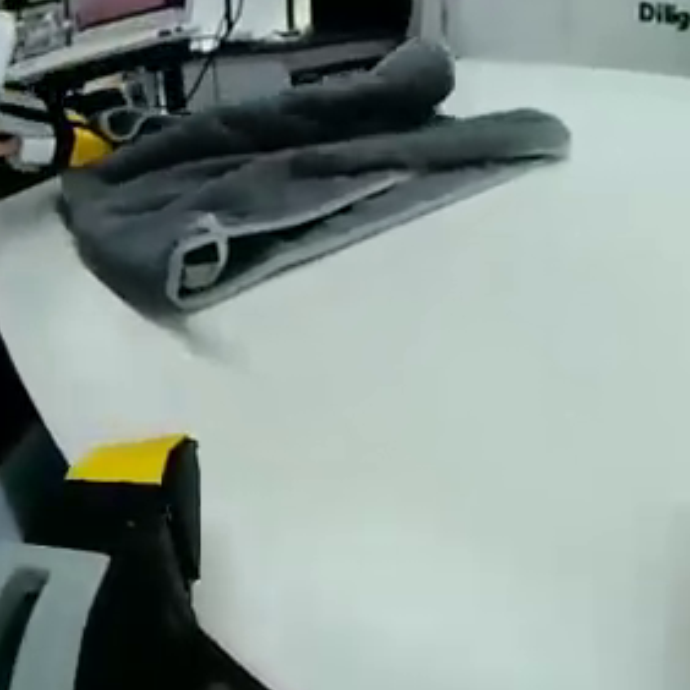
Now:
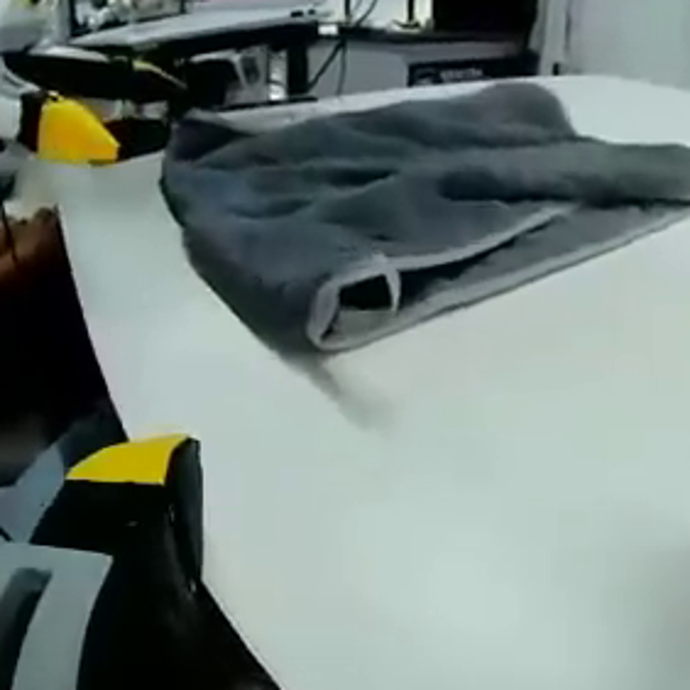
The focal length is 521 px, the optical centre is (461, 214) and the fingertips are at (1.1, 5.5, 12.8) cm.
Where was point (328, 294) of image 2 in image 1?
[176, 259]
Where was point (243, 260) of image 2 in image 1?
[116, 248]
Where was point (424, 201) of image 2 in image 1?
[275, 181]
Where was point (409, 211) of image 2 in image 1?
[261, 190]
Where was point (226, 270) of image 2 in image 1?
[104, 259]
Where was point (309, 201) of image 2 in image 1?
[178, 195]
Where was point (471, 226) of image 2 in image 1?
[312, 196]
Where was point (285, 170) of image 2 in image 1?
[159, 172]
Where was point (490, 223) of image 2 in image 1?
[331, 193]
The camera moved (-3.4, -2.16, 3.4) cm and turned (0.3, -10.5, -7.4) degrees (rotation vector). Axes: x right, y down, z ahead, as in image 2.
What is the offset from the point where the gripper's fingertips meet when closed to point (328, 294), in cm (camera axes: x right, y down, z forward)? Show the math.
Match in image 1: (176, 259)
Lens distortion: large, but it mostly cancels out here
With the camera's turn undone = (176, 259) rotated by (-0.3, 10.5, 7.4) degrees = (286, 230)
Parallax in y = 230 - 294 = -64 px
Pixels from centre = 230 - 214 = 16 px
Depth = (focal length * move down - pixels from centre * move ahead) / parallax = (521 * (-2.16) - 16 * 3.4) / (-64) = (-1125.36 - 54.4) / (-64) = -1179.76 / (-64) = 18.4 cm
Right of the camera = (x - centre x) * depth / focal length = (328 - 461) * 18.4 / 521 = -4.7 cm
Down from the camera = (y - centre y) * depth / focal length = (294 - 214) * 18.4 / 521 = 2.8 cm
From the fingertips = (right, down, depth) - fingertips = (-4.7, 2.8, 18.4) - (1.1, 5.5, 12.8) = (-5.8, -2.7, 5.6) cm
Would the fingertips close on that exact spot? no
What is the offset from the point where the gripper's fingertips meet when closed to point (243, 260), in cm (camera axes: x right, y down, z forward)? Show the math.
Match in image 1: (116, 248)
Lens distortion: too large to triangulate
Depth ≈ 20.9 cm
Right of the camera ≈ -9.3 cm
Down from the camera ≈ 2.0 cm
From the fingertips = (right, down, depth) - fingertips = (-9.3, 2.0, 20.9) - (1.1, 5.5, 12.8) = (-10.4, -3.5, 8.1) cm
Would the fingertips close on that exact spot? no
